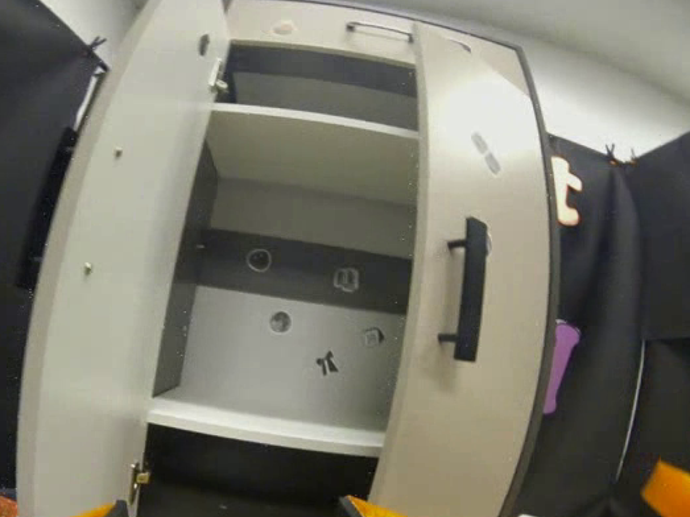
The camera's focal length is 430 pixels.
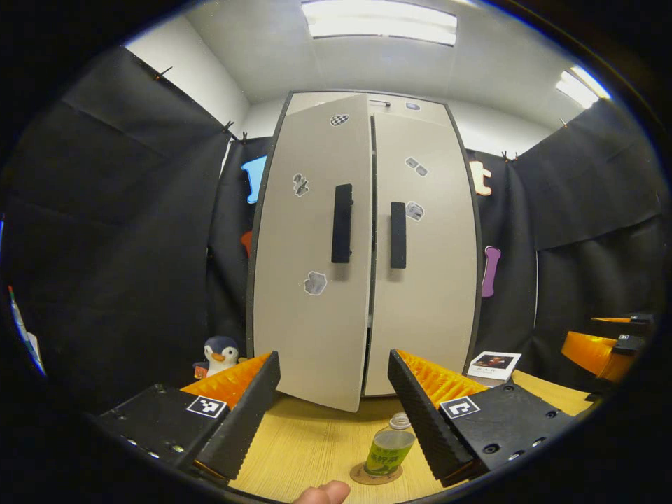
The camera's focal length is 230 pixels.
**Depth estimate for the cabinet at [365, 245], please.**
37cm.

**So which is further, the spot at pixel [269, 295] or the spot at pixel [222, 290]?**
The spot at pixel [222, 290].

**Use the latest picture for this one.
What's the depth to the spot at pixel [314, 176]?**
43cm.

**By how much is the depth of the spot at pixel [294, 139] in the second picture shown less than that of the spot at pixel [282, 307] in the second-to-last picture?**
23cm.

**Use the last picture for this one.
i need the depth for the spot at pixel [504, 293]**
98cm.

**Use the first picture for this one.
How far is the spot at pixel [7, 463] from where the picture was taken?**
75cm.

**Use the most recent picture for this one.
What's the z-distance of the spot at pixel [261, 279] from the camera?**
45cm.

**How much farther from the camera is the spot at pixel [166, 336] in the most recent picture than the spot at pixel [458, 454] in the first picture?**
29cm.

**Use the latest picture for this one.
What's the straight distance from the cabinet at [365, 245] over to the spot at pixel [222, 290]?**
102cm.

